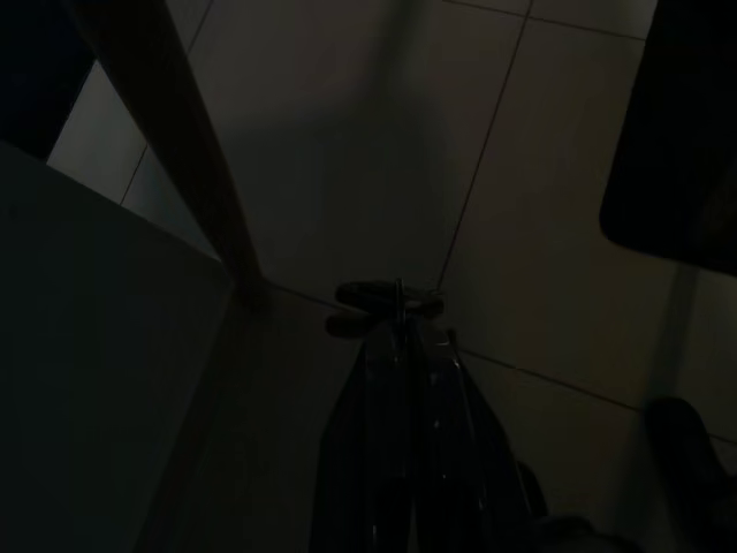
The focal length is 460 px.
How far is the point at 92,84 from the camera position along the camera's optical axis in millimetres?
842

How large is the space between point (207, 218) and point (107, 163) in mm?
525

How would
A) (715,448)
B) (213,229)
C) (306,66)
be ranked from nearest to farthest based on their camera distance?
(213,229)
(715,448)
(306,66)

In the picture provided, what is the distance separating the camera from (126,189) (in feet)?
2.636

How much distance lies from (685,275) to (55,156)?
1067 mm

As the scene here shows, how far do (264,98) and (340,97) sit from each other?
13.6 centimetres

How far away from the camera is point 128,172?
0.810 meters

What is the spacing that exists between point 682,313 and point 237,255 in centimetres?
60.9

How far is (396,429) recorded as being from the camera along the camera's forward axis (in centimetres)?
7.2

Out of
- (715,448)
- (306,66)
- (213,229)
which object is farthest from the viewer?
(306,66)

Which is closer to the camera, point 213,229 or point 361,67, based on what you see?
point 213,229

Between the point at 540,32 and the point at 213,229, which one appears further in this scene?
the point at 540,32

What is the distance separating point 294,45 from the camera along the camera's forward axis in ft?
2.708

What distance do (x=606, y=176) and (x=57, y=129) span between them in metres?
0.951

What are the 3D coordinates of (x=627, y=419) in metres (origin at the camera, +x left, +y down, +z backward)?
(-0.352, 0.193, -0.628)

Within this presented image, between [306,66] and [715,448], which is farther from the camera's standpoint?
[306,66]

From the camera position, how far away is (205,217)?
428 mm

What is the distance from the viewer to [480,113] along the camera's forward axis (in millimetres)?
754

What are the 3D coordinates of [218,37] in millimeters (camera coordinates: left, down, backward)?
(281, -445, -837)

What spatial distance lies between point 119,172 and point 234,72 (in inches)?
10.75

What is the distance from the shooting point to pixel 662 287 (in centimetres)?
65.7

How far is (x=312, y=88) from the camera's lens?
807mm

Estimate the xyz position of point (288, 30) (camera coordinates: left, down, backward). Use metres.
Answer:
(0.151, -0.455, -0.832)
